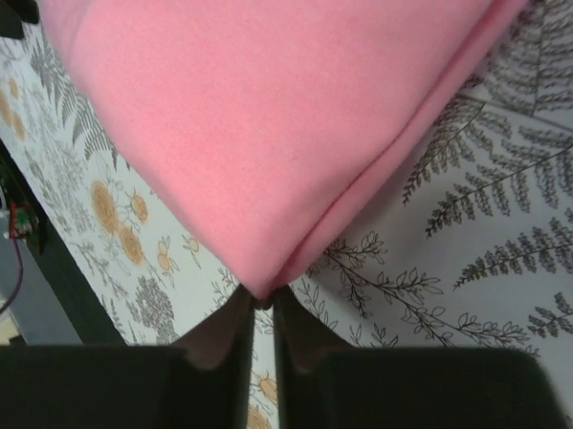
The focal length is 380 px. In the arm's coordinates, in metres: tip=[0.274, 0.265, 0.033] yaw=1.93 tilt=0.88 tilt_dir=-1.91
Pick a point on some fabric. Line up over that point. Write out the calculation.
Fabric: at (265, 115)
Spot straight below the gripper: (294, 266)
Error right in the picture ≈ 0.007 m, ignoring height (the point only appears left of the landing spot because of the viewpoint)
Error up in the picture ≈ 0.065 m
Picture right, in the arm's axes = (cos(yaw), sin(yaw)) = (cos(1.93), sin(1.93)) = (-0.352, 0.936)
Picture up, in the arm's axes = (-sin(yaw), cos(yaw)) = (-0.936, -0.352)
Move = error right * picture right + error up * picture up = 0.007 * (-0.352, 0.936) + 0.065 * (-0.936, -0.352) = (-0.063, -0.016) m
Target = tip + move = (0.274, 0.265) + (-0.063, -0.016) = (0.211, 0.249) m
Distance to move = sqrt((-0.063)^2 + (-0.016)^2) = 0.065 m
Already lined up (within 0.02 m)? 0.065 >= 0.02, so no
